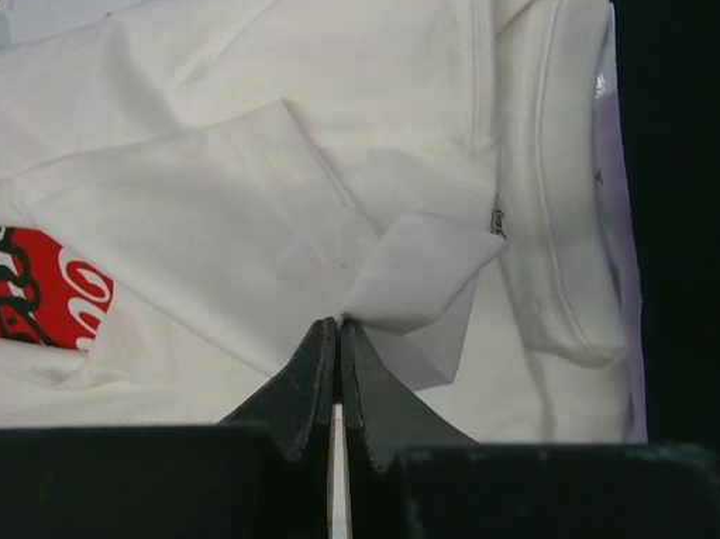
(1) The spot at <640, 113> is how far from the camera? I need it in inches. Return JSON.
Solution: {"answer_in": 6.6}
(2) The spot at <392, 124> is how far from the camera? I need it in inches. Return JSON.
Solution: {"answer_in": 9.5}
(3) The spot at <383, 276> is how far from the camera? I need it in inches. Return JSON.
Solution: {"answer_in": 6.0}
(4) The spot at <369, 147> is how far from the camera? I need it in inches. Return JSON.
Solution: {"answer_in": 9.7}
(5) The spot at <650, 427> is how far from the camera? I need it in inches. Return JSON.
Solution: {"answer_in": 7.7}
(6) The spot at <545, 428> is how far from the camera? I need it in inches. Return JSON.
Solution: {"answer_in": 9.6}
